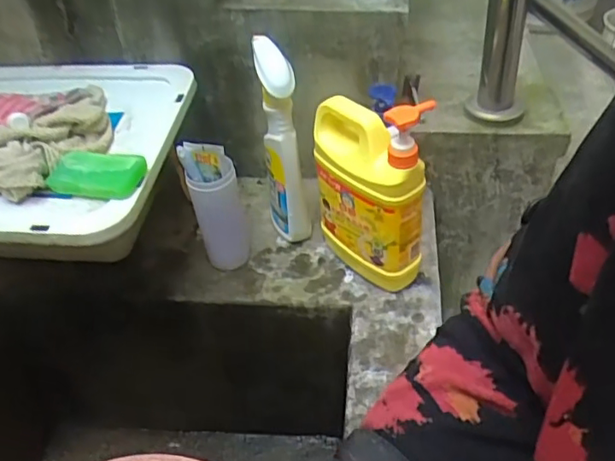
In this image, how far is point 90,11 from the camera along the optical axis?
786 mm

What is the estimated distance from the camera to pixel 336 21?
0.754 metres

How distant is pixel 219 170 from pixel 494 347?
476 millimetres

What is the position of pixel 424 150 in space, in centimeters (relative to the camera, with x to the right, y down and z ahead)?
(17.3, -11.8, 87.0)

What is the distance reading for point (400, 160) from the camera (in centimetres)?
61.9

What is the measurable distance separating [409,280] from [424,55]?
515 millimetres

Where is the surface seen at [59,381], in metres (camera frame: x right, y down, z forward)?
(-0.381, 0.231, 0.903)

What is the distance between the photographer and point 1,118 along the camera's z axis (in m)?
0.732

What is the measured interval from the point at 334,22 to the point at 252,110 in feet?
0.624

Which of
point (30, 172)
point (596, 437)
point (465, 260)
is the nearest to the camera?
point (596, 437)

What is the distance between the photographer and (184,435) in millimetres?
940

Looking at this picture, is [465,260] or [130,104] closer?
[130,104]

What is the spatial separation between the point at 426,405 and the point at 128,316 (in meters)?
0.574

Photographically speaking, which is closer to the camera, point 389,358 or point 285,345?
point 389,358

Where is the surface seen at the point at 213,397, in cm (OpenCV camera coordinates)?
(-14.4, 25.7, 90.6)

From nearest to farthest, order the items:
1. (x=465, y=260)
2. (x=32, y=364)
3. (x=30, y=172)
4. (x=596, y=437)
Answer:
1. (x=596, y=437)
2. (x=30, y=172)
3. (x=32, y=364)
4. (x=465, y=260)

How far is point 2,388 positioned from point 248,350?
406 millimetres

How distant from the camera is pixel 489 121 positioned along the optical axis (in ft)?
2.806

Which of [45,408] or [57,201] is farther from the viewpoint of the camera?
[45,408]

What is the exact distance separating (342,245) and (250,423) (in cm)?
36.1

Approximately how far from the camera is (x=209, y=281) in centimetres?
78.7

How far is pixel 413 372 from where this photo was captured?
34.2 centimetres

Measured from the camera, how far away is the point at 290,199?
770mm
